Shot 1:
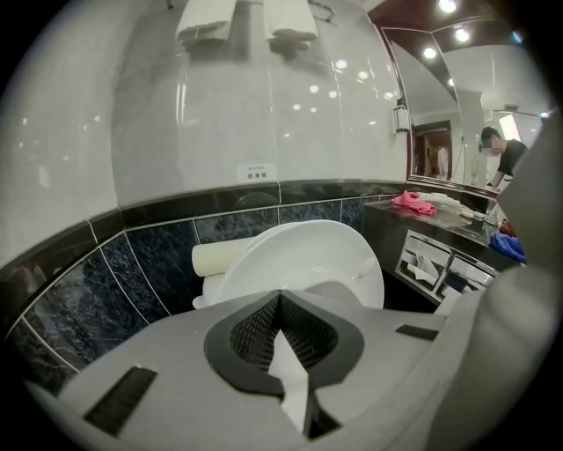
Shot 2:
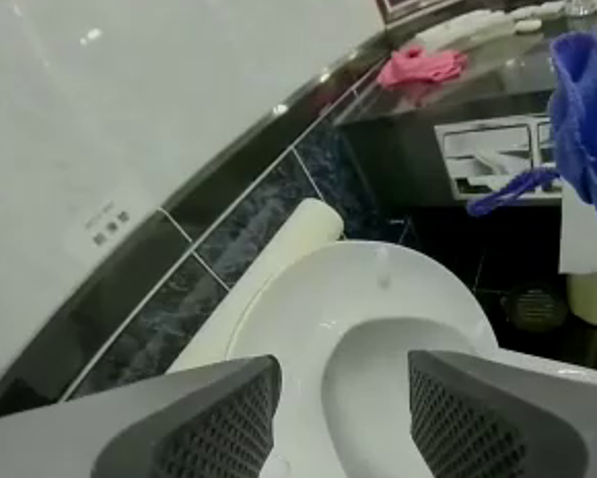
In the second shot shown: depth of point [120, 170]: 12.5 inches.
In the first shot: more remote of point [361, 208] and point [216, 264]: Point [361, 208].
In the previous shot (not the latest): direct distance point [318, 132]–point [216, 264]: 17.6 inches.
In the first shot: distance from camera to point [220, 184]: 12.0 inches.
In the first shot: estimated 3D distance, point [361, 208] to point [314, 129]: 13.2 inches.
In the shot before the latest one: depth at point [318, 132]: 13.0 inches.
